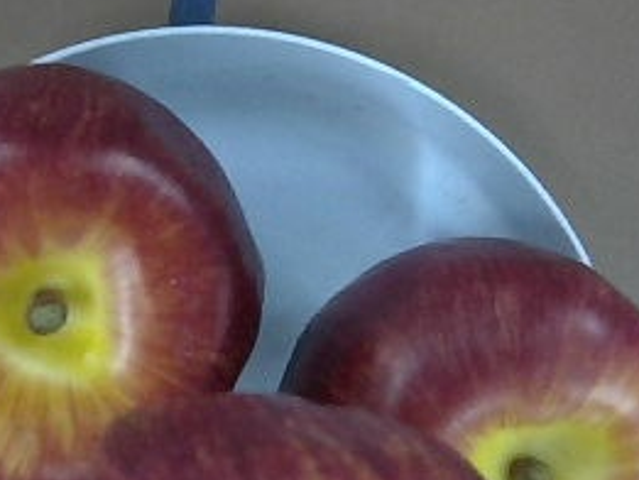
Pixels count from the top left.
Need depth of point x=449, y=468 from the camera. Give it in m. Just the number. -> 0.133
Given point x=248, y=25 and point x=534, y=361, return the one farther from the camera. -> point x=248, y=25
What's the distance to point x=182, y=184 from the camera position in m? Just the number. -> 0.187
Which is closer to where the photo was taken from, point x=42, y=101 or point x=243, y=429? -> point x=243, y=429
